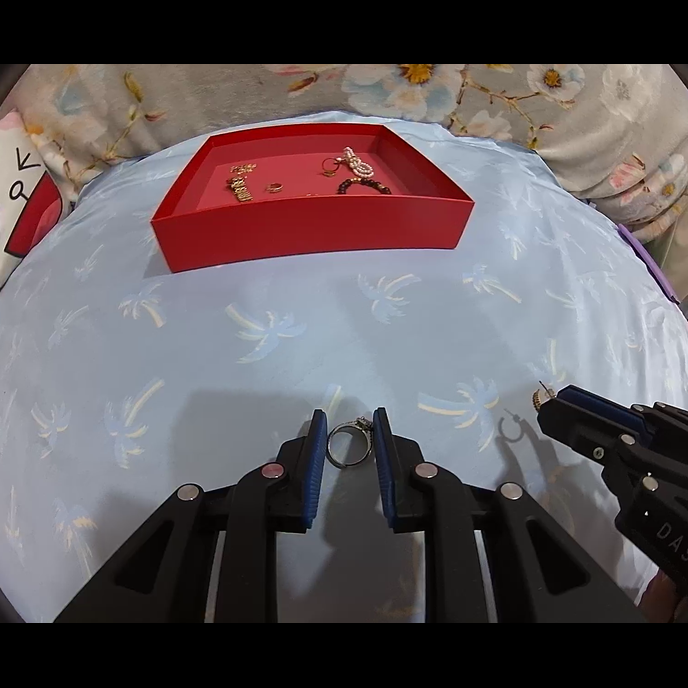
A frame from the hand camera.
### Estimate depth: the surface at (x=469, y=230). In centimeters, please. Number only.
24.7

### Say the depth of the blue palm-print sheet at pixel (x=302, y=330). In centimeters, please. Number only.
16.1

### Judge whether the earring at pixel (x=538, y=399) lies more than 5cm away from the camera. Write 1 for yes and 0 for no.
1

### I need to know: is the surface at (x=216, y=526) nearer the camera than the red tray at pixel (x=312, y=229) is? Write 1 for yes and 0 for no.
1

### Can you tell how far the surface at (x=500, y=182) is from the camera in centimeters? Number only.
31.3

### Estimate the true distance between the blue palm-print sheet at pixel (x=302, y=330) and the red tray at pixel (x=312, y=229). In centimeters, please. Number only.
7.5

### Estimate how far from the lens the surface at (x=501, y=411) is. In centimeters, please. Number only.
13.9

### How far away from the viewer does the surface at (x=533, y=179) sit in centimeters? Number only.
39.9

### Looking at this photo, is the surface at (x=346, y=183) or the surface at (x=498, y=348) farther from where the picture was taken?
surface at (x=346, y=183)

